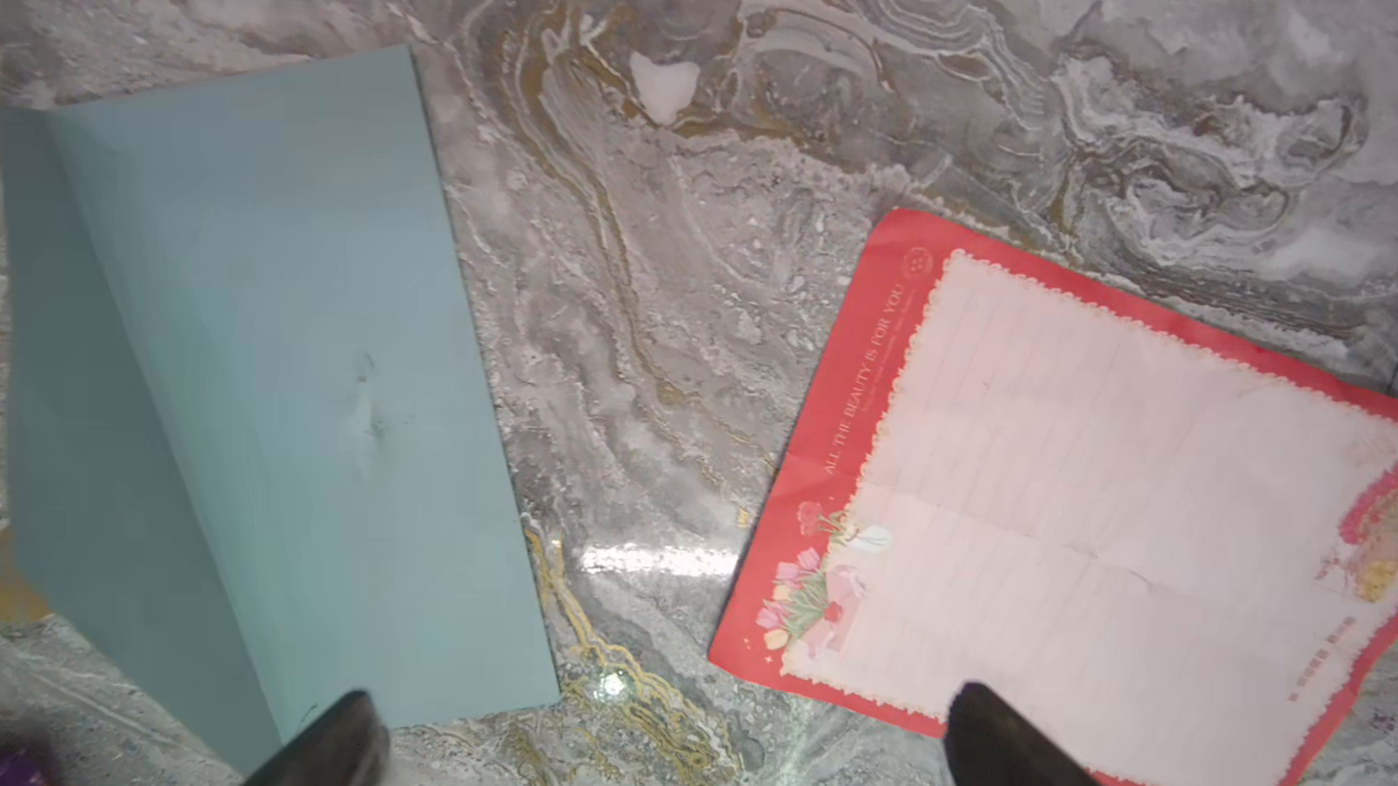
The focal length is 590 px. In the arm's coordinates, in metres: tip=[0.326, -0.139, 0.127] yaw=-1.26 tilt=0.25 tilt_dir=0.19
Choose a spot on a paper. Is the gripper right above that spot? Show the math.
Paper: pixel (1103, 519)
Going straight down, the gripper lands at: (656, 458)
Offset right in the picture ≈ 0.164 m
Offset up in the picture ≈ -0.024 m
Picture right, in the arm's axes = (cos(yaw), sin(yaw)) = (cos(-1.26), sin(-1.26)) = (0.306, -0.952)
Picture up, in the arm's axes = (-sin(yaw), cos(yaw)) = (0.952, 0.306)
Move = offset right × picture right + offset up × picture up = 0.164 × (0.306, -0.952) + (-0.024) × (0.952, 0.306) = (0.027, -0.163) m
Goal = tip + move = (0.326, -0.139) + (0.027, -0.163) = (0.353, -0.302) m
Distance to move = √(0.027² + (-0.163)²) = 0.165 m
Lined up (within 0.02 m)? 0.165 ≥ 0.02, so no
